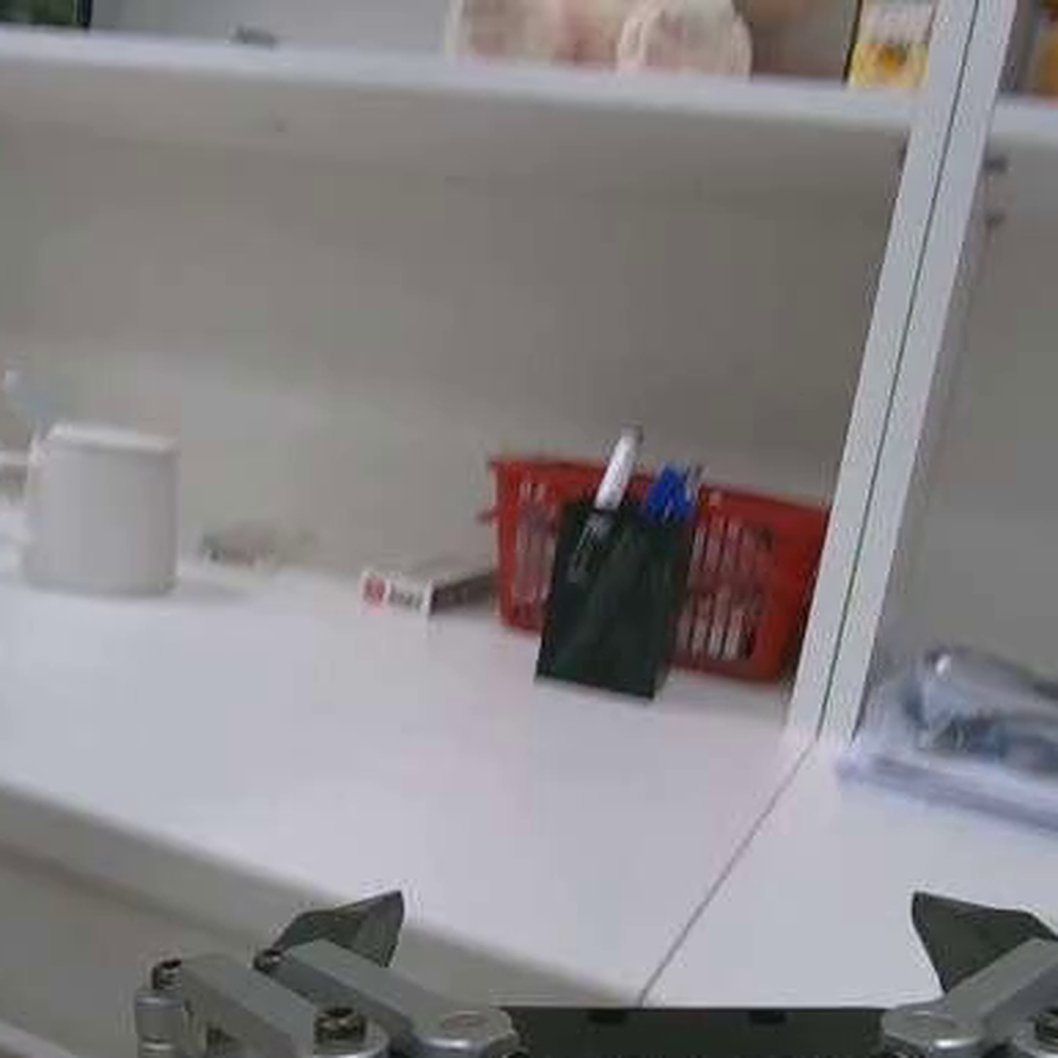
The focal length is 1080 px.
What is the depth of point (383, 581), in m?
0.765
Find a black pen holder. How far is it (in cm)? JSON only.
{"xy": [616, 589], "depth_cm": 61.7}
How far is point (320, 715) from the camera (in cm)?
51.0
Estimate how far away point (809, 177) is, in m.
0.689
